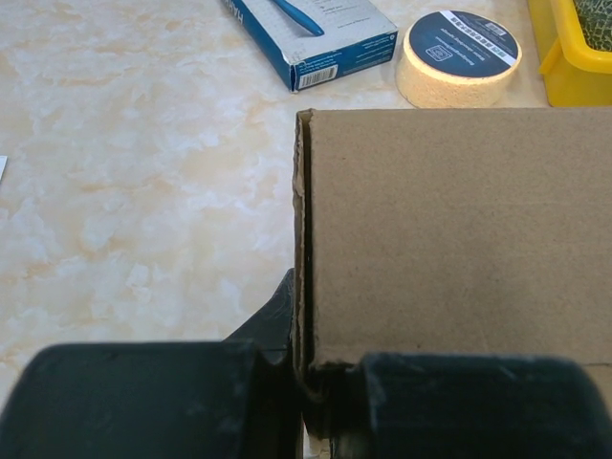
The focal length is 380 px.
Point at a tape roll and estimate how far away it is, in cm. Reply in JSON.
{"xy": [460, 59], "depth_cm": 31.6}
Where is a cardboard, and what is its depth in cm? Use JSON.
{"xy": [453, 229], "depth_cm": 7.4}
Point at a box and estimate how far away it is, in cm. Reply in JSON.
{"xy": [358, 40], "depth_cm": 33.6}
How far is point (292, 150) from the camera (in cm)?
31.4
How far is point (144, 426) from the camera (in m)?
0.030
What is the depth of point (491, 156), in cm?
8.2
